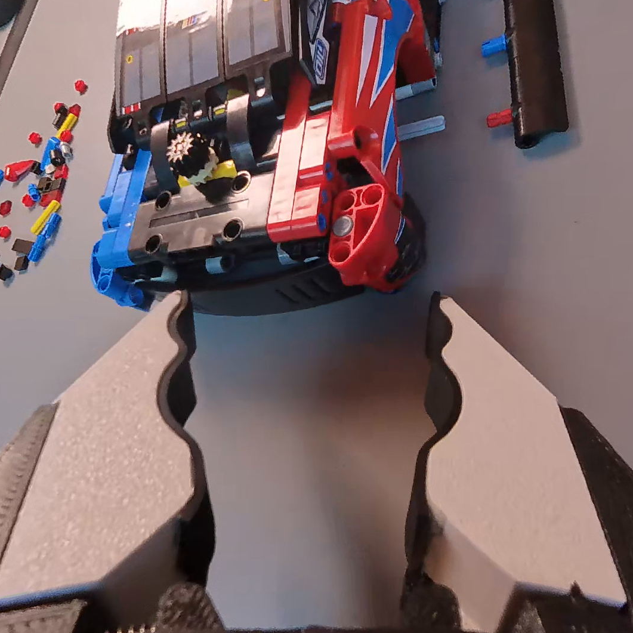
**Who's closer to the camera, the car located at column 266, row 66 or the black bar located at column 533, row 38?**
The car

**I'd like the distance from the camera to point column 589, row 607.**
~2.3 in

**Does point column 107, row 318 lie farther from the camera than point column 156, row 288?**
Yes

